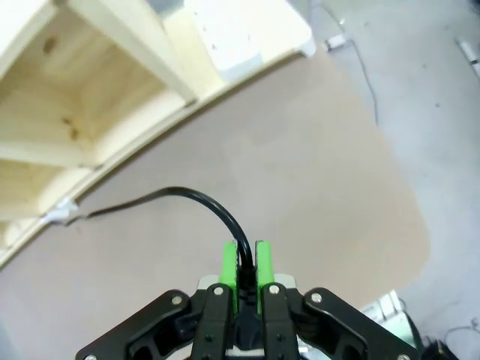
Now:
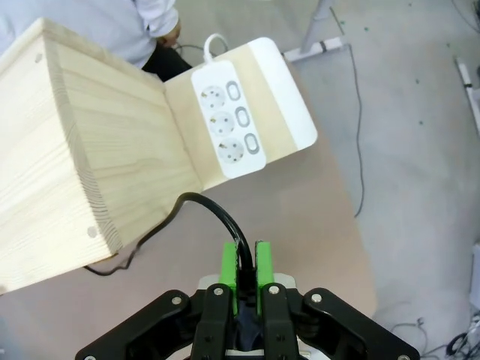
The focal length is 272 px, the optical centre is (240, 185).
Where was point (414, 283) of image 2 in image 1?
[462, 279]
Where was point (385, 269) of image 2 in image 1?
[430, 267]
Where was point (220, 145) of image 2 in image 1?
[212, 46]
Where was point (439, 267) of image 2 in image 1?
out of view
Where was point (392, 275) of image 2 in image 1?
[438, 273]
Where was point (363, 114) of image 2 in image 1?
[378, 104]
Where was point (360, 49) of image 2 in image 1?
[363, 44]
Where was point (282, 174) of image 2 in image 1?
[286, 87]
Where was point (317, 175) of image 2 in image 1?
[324, 84]
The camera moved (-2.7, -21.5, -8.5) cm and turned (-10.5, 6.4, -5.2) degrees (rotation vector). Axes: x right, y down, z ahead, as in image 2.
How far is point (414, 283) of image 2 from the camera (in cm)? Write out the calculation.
In image 1: (462, 279)
Lens distortion: too large to triangulate
Depth: about 144.1 cm
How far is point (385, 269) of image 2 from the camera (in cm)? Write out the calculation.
In image 1: (430, 267)
Lens distortion: too large to triangulate
Depth: about 144.9 cm
